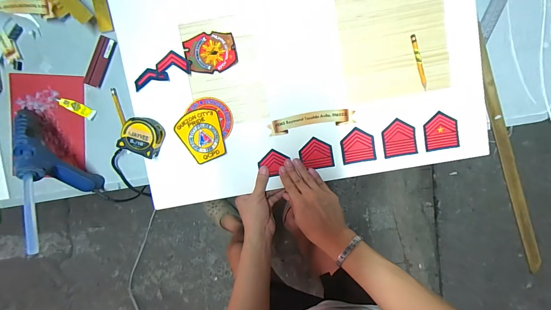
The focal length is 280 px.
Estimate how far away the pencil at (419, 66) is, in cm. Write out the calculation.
Edges: (412, 34), (426, 90)
Physical span across the view: about 10.7 cm
Span in pixels = sqrt((426 - 412)^2 + (90 - 34)^2) = 58 px
Distance = focal length * physical span / span in pixels = 280 * 10.7 / 58 = 51.7 cm
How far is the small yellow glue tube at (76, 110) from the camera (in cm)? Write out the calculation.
Edges: (56, 98), (94, 116)
Physical span across the view: about 8.0 cm
Span in pixels = sqrt((94 - 56)^2 + (116 - 98)^2) = 42 px
Distance = focal length * physical span / span in pixels = 280 * 8.0 / 42 = 53.3 cm
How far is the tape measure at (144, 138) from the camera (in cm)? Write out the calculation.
Edges: (121, 129), (162, 143)
Physical span across the view: about 8.1 cm
Span in pixels = sqrt((162 - 121)^2 + (143 - 129)^2) = 43 px
Distance = focal length * physical span / span in pixels = 280 * 8.1 / 43 = 52.7 cm
